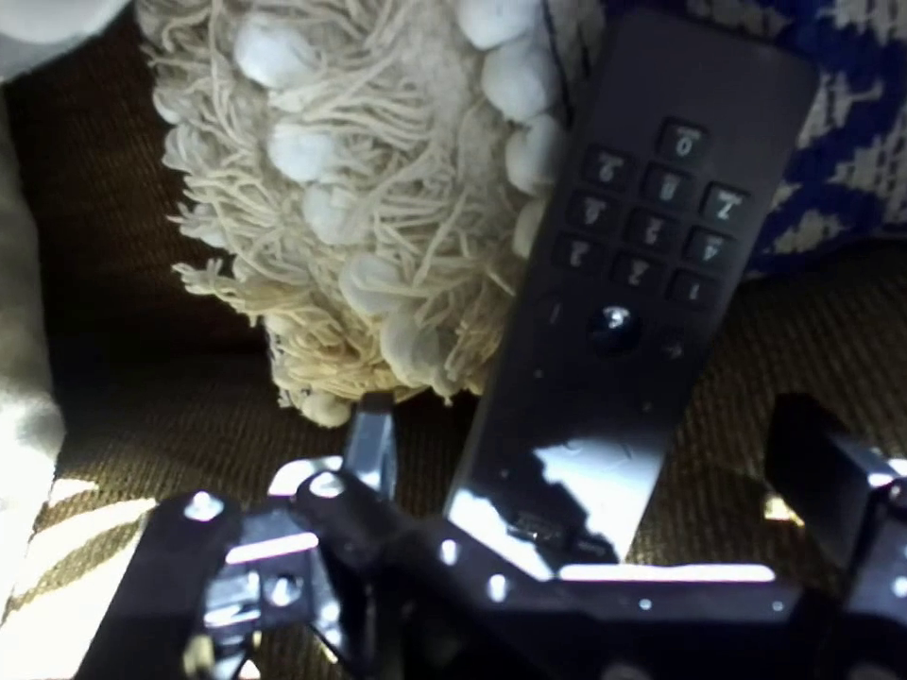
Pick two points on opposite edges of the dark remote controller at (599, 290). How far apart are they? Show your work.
Physical size ≈ 4.2 cm
Endpoints: (528, 266), (716, 331)
Size in pixels = sqrt((716 - 528)^2 + (331 - 266)^2) = 199 px
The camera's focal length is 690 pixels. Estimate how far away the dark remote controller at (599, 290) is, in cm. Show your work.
Distance from the camera = focal length * physical size / size in pixels = 690 * 4.2 / 199 = 14.6 cm
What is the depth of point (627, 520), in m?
0.160
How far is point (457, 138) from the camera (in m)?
0.165
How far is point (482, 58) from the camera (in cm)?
15.6
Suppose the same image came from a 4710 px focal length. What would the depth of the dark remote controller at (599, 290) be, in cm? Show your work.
Distance from the camera = focal length * physical size / size in pixels = 4710 * 4.2 / 199 = 99.4 cm
